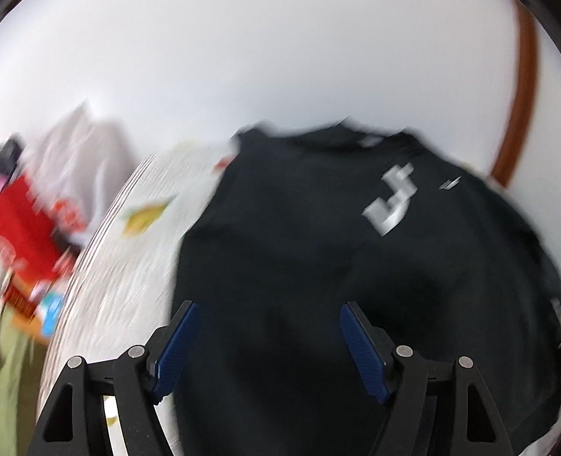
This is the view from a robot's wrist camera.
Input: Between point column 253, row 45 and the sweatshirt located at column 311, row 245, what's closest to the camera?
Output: the sweatshirt located at column 311, row 245
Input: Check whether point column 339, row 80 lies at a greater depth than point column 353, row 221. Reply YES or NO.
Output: YES
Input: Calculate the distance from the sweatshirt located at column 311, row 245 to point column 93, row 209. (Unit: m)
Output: about 0.454 m
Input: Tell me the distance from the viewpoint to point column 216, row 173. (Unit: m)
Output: about 0.349 m
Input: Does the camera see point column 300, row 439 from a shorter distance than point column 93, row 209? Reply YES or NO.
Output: YES
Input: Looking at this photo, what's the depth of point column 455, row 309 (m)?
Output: about 0.169 m
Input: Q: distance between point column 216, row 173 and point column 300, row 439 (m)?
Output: about 0.350 m
